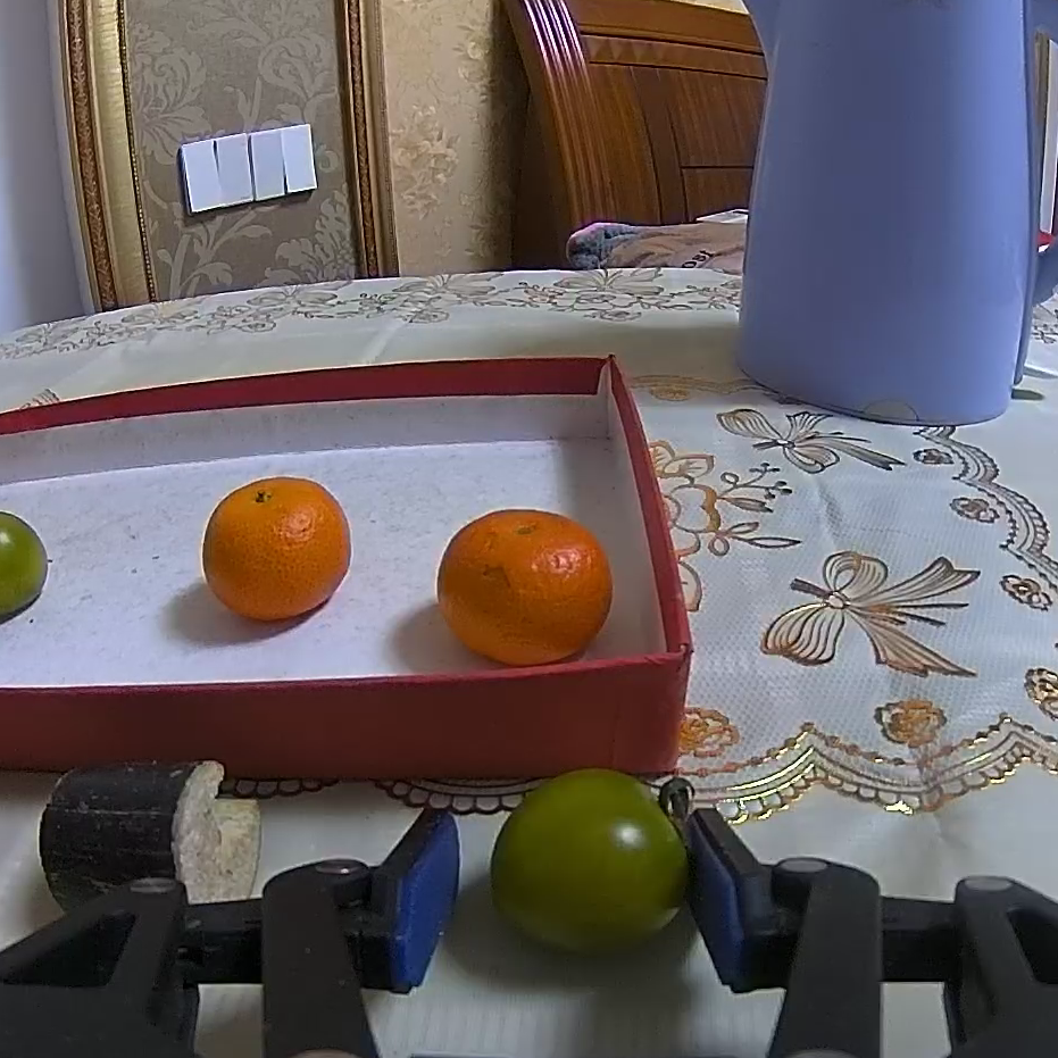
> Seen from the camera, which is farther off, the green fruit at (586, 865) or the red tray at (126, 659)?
The red tray
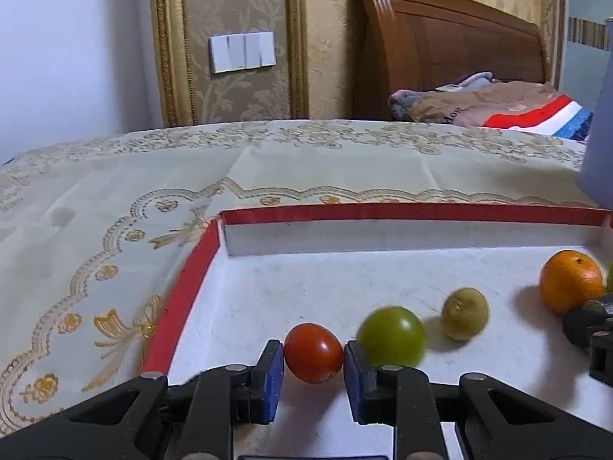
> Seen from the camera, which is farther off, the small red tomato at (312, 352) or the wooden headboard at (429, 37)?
The wooden headboard
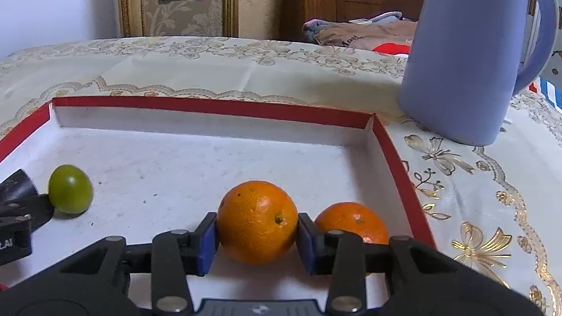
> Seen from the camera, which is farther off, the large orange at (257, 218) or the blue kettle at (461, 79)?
The blue kettle
